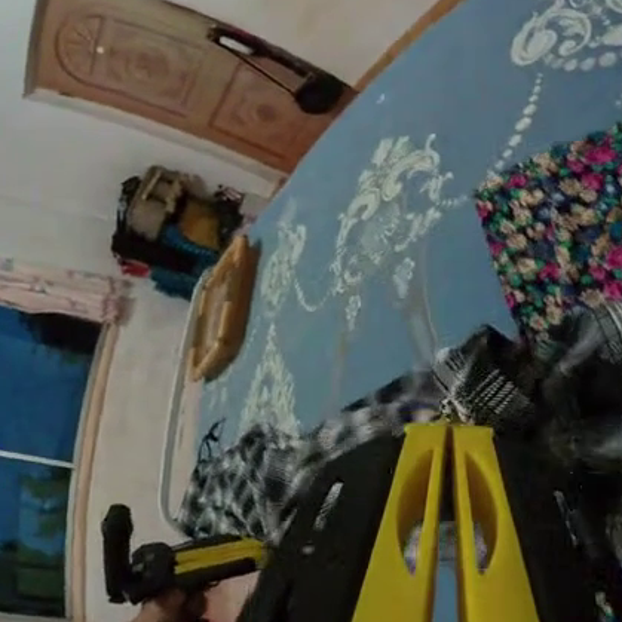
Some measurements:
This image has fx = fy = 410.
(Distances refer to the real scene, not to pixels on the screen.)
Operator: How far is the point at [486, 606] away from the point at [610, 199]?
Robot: around 34.5 cm
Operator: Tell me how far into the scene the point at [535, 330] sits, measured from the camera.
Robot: around 34.0 cm
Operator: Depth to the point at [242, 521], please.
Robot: around 87.9 cm
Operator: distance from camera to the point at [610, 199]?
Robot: around 28.3 cm
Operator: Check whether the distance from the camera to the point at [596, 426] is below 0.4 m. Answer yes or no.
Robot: yes
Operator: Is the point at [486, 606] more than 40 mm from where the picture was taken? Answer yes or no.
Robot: yes
